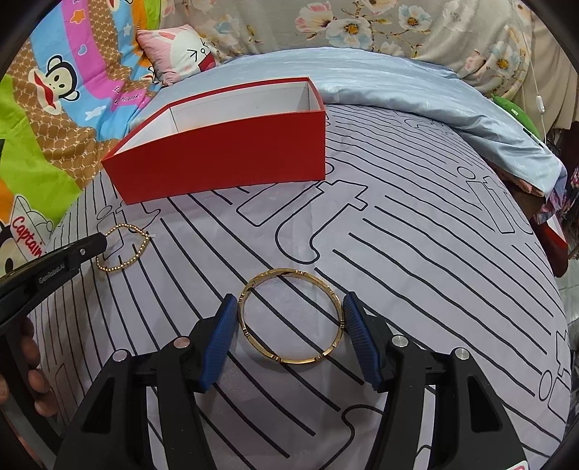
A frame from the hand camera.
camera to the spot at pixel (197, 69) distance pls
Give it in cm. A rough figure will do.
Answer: I'd say 70 cm.
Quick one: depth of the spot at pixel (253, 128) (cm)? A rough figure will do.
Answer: About 15 cm.
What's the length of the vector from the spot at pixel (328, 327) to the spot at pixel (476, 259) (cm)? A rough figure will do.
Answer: ~13 cm
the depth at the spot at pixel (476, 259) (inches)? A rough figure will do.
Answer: About 5 in.
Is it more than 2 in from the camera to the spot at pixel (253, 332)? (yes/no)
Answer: yes
